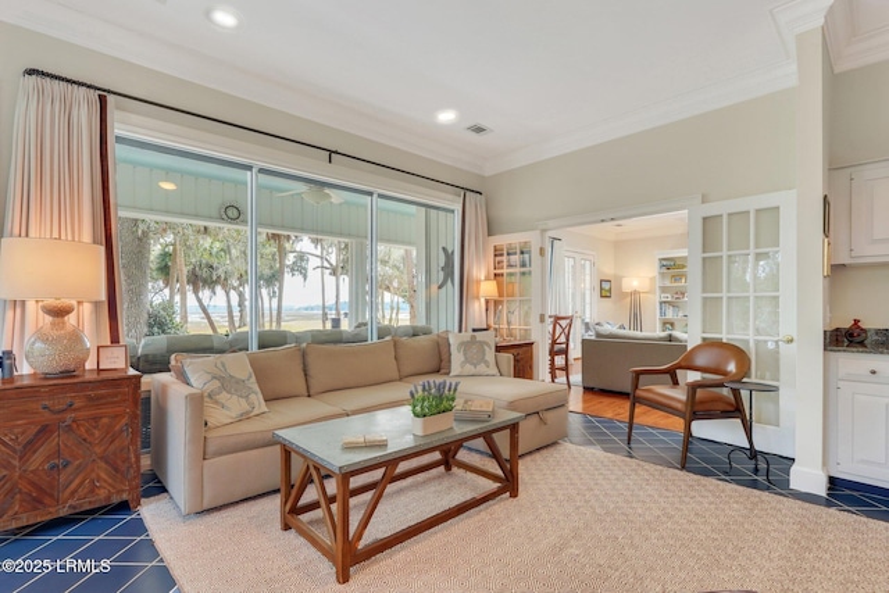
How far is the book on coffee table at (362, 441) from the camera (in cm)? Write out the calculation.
Opposite edges: (342, 443), (387, 440)
Physical size ~ 21.0 cm
Size in the image = sqrt((387 - 342)**2 + (443 - 440)**2) = 45 px
Focal length ~ 430 px
Distance = focal length * physical size / size in the image = 430 * 21.0 / 45 = 200.7 cm
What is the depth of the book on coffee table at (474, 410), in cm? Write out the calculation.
Opposite edges: (454, 409), (494, 410)
Physical size ~ 22.8 cm
Size in the image = sqrt((494 - 454)**2 + (410 - 409)**2) = 40 px
Distance = focal length * physical size / size in the image = 430 * 22.8 / 40 = 245.1 cm
